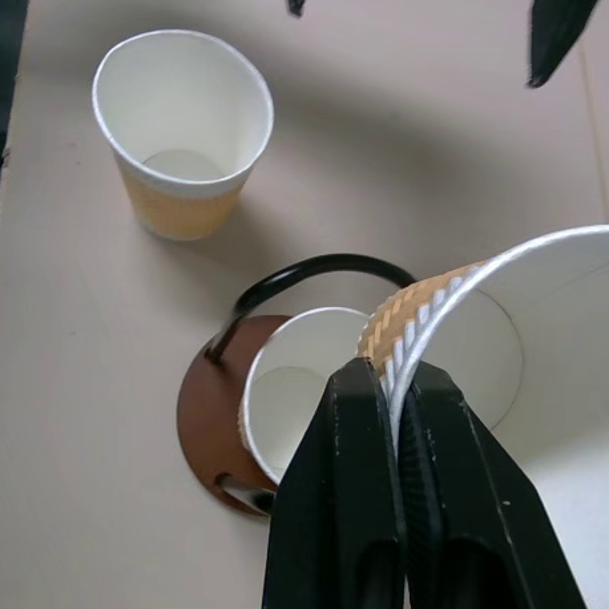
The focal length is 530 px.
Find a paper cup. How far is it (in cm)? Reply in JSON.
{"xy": [181, 103], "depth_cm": 26.4}
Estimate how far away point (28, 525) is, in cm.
24.3
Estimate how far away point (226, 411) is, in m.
0.274
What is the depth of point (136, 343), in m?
0.277
